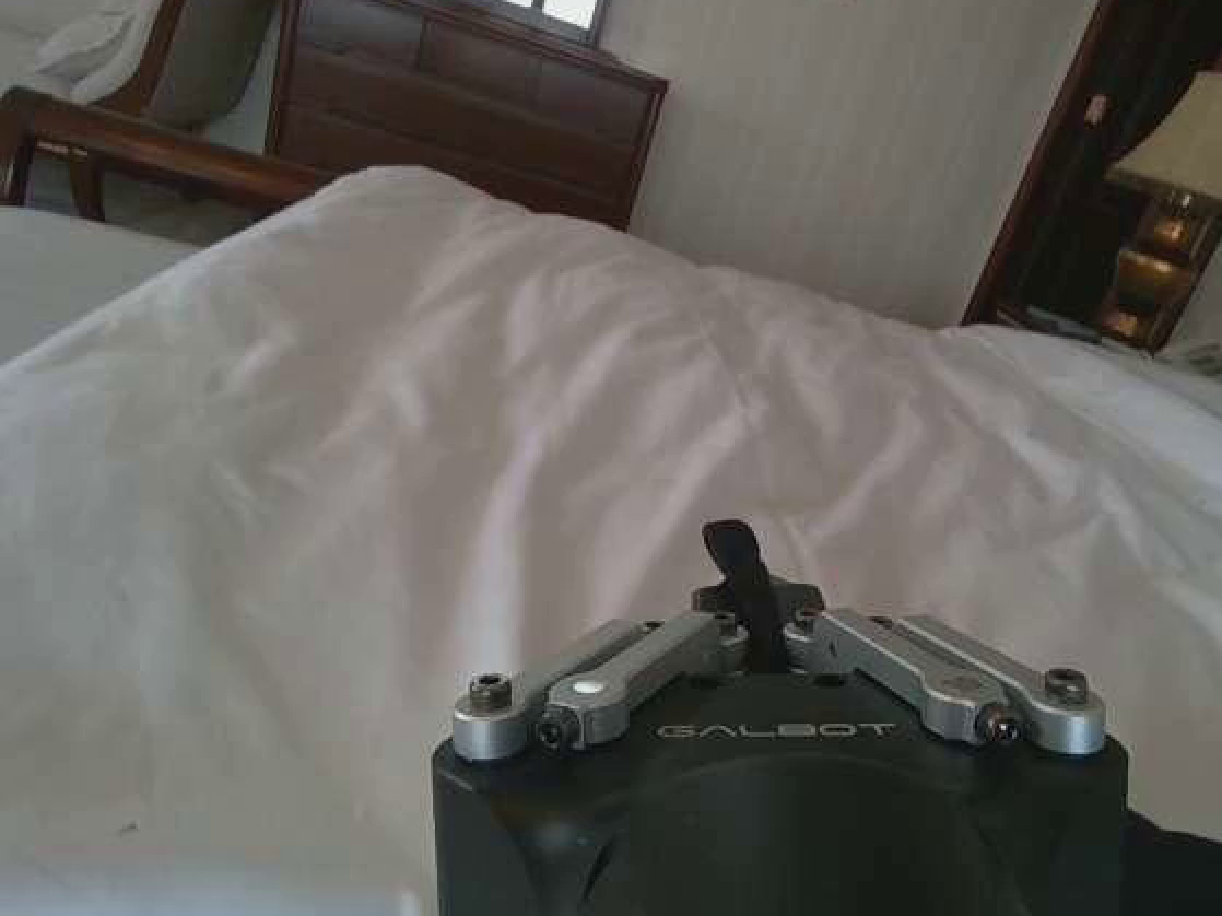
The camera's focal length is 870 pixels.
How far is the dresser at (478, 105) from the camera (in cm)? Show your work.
Physical size ≈ 113.7 cm
Edge pixels: (279, 58), (647, 145)
Apparent size = √((647 - 279)² + (145 - 58)²) = 378 px
Distance from the camera = focal length × physical size / apparent size = 870 × 113.7 / 378 = 261.7 cm
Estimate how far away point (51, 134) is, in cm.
125.1
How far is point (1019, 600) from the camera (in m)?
0.613
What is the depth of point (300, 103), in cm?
262.6
